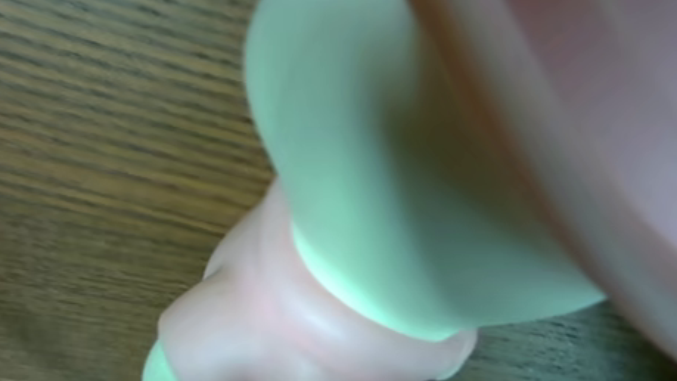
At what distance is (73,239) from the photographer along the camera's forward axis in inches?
4.02

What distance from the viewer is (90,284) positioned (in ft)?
0.35

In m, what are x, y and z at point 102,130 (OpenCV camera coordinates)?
(-0.045, -0.011, 0.092)

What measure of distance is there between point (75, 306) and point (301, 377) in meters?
0.07

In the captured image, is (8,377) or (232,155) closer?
(232,155)

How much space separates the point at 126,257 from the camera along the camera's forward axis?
0.342 ft

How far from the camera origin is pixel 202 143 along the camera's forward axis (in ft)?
0.30

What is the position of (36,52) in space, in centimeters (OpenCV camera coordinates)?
(-5.4, -2.5, 8.6)

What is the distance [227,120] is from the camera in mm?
91

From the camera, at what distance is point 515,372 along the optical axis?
11.9 centimetres

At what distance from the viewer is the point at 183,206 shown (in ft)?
0.32

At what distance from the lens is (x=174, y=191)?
97mm

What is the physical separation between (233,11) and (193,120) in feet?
0.07

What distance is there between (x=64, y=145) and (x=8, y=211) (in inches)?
0.84

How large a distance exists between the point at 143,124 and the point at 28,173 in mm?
27

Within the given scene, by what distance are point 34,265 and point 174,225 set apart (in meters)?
0.03

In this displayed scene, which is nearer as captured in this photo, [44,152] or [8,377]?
[44,152]

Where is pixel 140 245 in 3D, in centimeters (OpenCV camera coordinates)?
(-4.3, 1.2, 10.3)

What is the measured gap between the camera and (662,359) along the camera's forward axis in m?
0.12
